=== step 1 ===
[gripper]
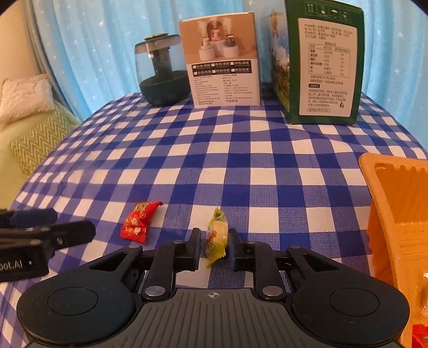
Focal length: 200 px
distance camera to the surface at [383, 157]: 124 millimeters
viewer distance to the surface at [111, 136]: 357 millimeters
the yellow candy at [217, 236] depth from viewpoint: 123 millimeters
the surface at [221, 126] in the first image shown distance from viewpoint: 310 millimeters
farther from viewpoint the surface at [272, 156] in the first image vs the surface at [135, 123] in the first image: the surface at [135, 123] in the first image
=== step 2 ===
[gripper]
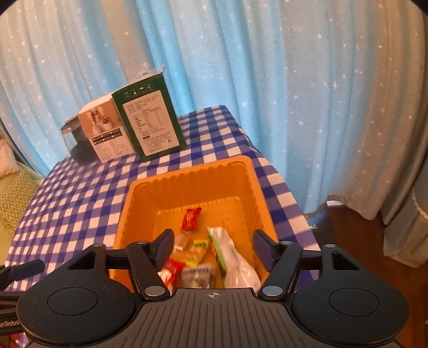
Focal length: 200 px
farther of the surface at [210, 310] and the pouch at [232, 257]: the pouch at [232, 257]
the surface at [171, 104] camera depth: 430 millimeters
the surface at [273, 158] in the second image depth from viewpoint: 867 millimeters
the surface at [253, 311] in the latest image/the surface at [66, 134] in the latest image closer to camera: the surface at [253, 311] in the latest image
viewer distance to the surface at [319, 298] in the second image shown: 49 millimeters
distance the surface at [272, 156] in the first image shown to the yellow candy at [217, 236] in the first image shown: 151 millimeters
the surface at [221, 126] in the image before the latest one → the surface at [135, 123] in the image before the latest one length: 183 millimeters
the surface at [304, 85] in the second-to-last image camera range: 242 millimeters
